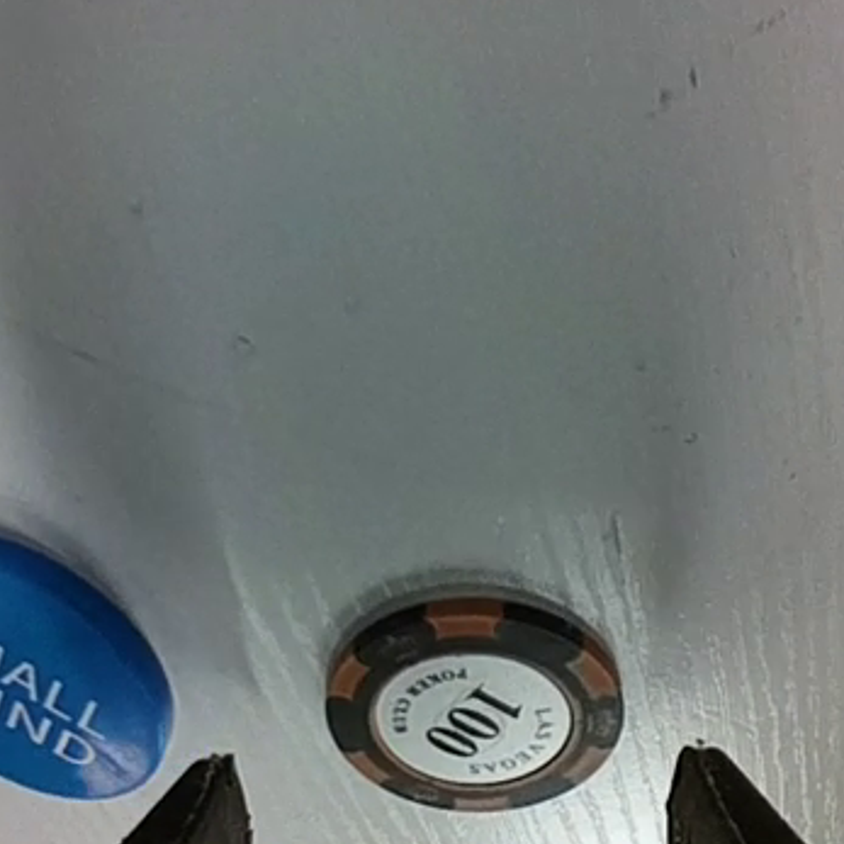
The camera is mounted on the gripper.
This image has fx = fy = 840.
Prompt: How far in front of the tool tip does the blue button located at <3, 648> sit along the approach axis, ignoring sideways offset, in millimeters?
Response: Approx. 14 mm.

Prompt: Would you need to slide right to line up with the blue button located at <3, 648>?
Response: No.

